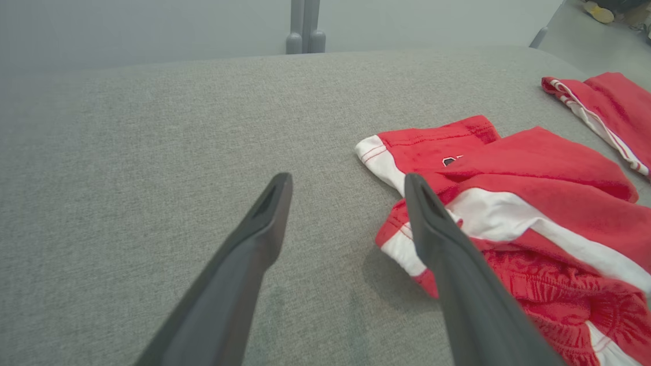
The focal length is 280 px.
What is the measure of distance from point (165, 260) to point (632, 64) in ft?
8.54

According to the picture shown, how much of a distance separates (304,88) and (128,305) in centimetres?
22.5

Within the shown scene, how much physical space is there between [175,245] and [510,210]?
0.687 feet

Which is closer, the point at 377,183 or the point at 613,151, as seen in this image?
the point at 377,183

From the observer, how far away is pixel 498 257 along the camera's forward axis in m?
0.18

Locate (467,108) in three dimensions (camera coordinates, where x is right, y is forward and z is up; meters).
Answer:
(0.162, 0.310, 0.085)

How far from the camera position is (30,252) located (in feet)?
0.54

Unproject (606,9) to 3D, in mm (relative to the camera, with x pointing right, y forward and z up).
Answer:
(2118, 1848, 1305)

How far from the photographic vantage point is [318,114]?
0.27 metres

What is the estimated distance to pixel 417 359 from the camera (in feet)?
0.53

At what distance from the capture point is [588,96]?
343 millimetres

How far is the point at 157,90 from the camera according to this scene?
26.0 centimetres

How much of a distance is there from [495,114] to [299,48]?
0.49m

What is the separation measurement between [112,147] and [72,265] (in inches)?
3.58

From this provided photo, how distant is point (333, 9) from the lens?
0.62 meters

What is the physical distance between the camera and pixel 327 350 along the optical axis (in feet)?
0.52

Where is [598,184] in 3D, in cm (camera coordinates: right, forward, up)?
(20.6, 19.7, -0.2)

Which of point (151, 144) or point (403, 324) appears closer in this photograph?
point (403, 324)

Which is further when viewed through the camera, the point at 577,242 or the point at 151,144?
the point at 151,144

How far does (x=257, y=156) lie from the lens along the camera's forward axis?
8.89 inches

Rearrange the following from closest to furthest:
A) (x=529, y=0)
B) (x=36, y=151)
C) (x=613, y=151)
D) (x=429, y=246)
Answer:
(x=429, y=246) < (x=36, y=151) < (x=613, y=151) < (x=529, y=0)

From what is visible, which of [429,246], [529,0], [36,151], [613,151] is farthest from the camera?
[529,0]

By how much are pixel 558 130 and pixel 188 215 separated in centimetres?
39.6
